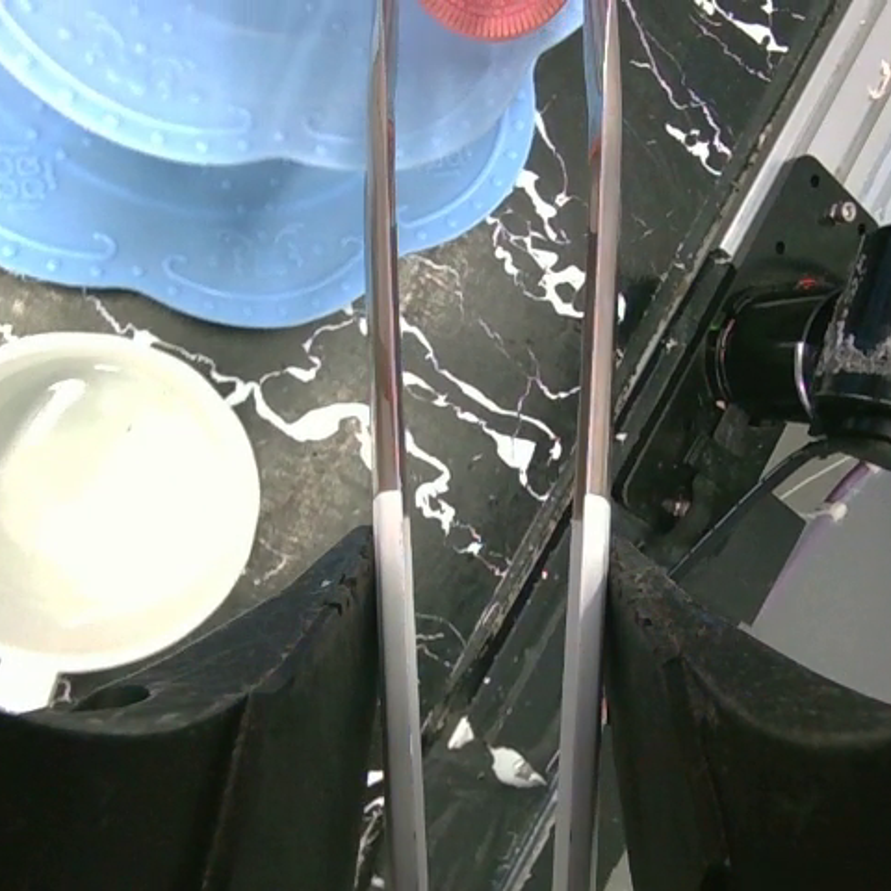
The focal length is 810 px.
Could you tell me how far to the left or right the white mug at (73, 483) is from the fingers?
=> Left 14.8 cm
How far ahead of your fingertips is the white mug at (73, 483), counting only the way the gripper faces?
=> 8.8 cm
